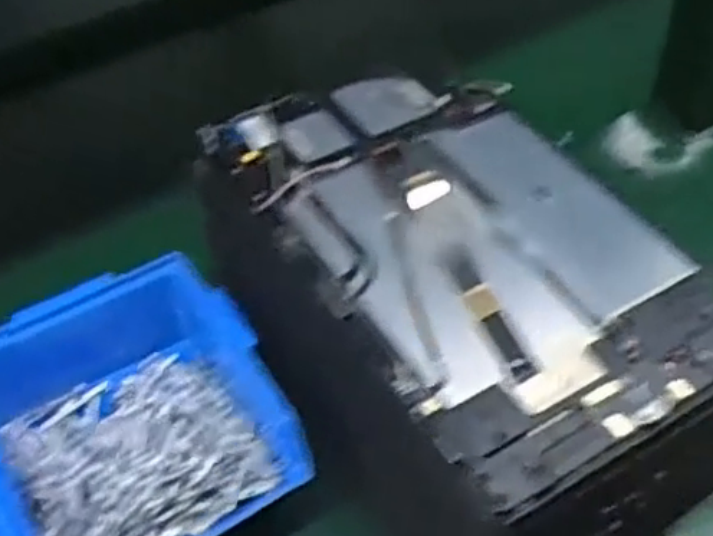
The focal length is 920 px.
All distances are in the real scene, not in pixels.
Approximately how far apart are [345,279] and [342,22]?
2.121ft

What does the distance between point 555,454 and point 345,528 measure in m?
0.14

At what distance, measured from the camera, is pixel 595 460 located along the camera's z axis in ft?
1.10

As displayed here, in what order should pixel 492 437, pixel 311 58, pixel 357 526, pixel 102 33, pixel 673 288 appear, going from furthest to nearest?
pixel 311 58, pixel 102 33, pixel 357 526, pixel 673 288, pixel 492 437

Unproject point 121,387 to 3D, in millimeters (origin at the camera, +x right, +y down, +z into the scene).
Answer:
(-123, 63, 482)

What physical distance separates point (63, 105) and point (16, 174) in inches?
3.28

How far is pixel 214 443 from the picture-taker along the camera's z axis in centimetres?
44.3

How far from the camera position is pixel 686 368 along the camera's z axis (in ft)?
1.18

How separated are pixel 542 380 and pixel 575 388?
0.01 m

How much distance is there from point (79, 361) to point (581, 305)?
10.02 inches

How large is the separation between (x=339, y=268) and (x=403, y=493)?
114 mm

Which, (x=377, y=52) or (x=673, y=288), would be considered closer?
(x=673, y=288)

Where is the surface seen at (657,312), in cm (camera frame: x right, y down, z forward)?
(12.3, 1.8, 37.6)

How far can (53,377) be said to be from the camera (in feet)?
1.53

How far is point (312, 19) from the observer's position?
3.166 ft

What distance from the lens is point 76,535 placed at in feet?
1.37

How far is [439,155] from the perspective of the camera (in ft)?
1.43

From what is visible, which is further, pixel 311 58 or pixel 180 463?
pixel 311 58

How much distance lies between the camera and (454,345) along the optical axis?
36.6cm

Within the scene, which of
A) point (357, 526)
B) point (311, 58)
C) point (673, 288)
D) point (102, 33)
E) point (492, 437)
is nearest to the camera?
point (492, 437)

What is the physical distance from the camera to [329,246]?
0.40 meters

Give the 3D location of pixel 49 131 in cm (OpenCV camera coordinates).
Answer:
(-27.6, -12.3, 82.2)

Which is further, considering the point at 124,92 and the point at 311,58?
the point at 311,58
